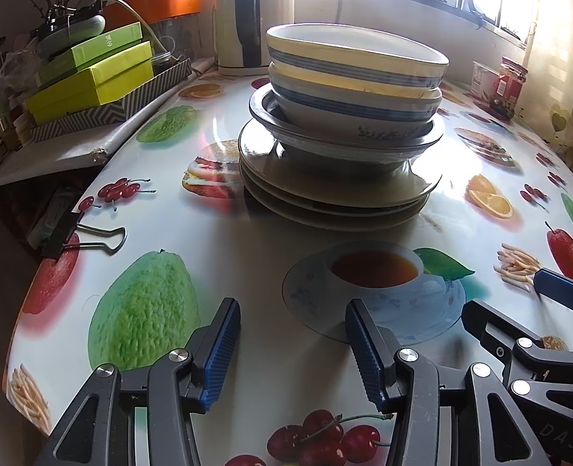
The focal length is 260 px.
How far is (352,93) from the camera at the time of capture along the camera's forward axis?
0.342 feet

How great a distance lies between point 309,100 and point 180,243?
0.374ft

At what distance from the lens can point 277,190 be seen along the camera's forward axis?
14.3cm

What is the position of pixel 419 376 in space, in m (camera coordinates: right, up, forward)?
(0.040, -0.043, 0.061)

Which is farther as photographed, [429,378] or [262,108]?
[262,108]

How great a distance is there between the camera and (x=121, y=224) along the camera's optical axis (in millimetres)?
169

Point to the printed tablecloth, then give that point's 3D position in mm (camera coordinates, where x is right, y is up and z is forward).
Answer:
(259, 248), at (-16, -9, 154)

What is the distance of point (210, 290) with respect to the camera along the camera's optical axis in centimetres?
13.5

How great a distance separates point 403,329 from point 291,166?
11.2 centimetres

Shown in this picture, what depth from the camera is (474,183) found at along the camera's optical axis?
7.81 inches

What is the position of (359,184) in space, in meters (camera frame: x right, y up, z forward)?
(0.041, 0.027, 0.140)

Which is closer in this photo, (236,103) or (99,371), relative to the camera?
(99,371)

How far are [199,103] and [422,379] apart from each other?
1.181 feet

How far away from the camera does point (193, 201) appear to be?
181 mm

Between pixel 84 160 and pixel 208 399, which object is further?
pixel 84 160

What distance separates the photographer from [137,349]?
11.1 cm

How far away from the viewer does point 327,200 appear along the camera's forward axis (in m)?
0.130

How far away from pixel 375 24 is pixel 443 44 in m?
0.200
